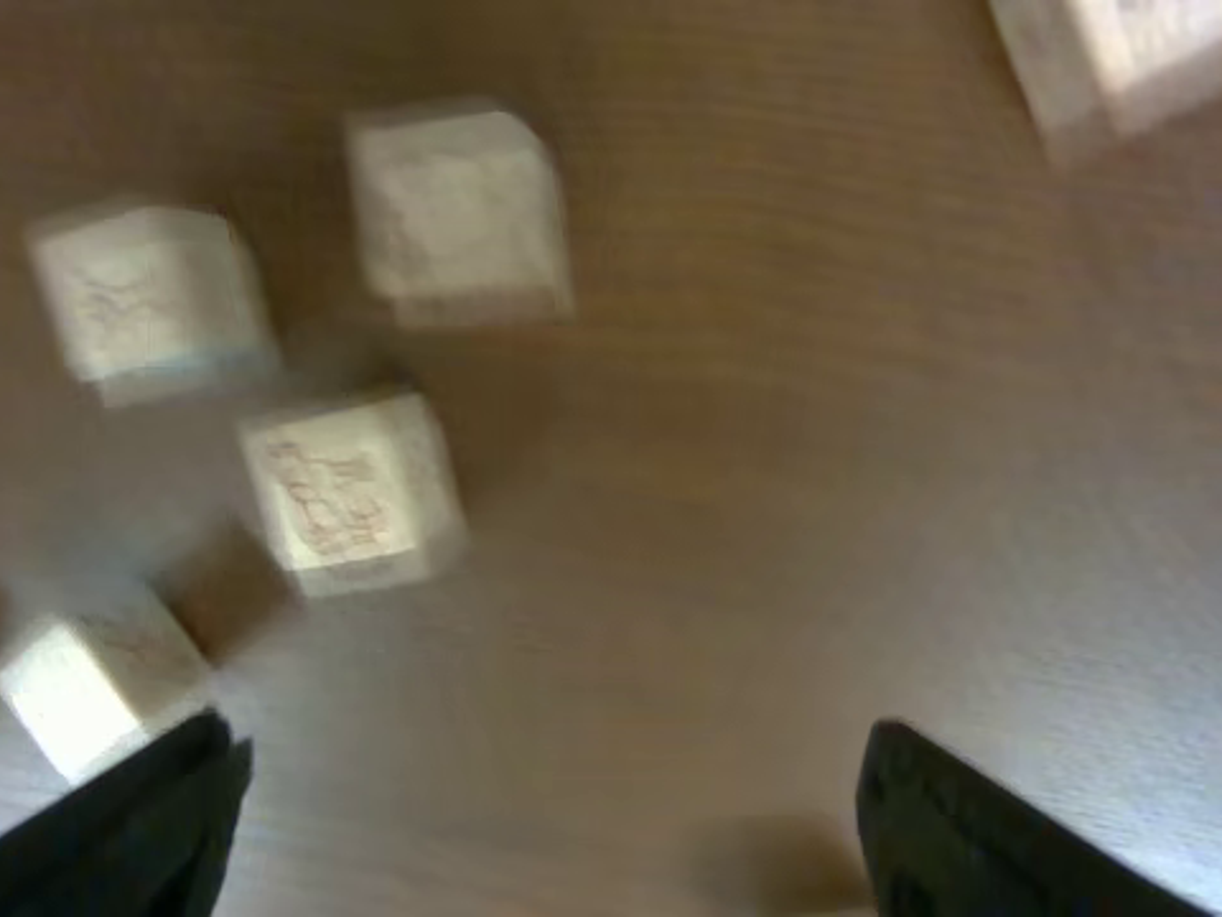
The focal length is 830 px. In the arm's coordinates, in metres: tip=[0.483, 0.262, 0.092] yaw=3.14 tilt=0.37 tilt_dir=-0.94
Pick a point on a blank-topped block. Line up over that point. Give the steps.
Blank-topped block: pixel (148, 278)
Where the gripper would land: (640, 555)
Offset right in the picture ≈ -0.097 m
Offset up in the picture ≈ 0.060 m
Picture right, in the arm's axes = (cos(yaw), sin(yaw)) = (cos(3.14), sin(3.14)) = (-1.000, 0.002)
Picture up, in the arm's axes = (-sin(yaw), cos(yaw)) = (-0.002, -1.000)
Move = offset right × picture right + offset up × picture up = -0.097 × (-1.000, 0.002) + 0.060 × (-0.002, -1.000) = (0.097, -0.060) m
New position = tip + move = (0.483, 0.262) + (0.097, -0.060) = (0.580, 0.202) m
Distance to move = √(0.097² + (-0.060)²) = 0.114 m
Lined up to begin with (within 0.02 m)? 0.114 ≥ 0.02, so no
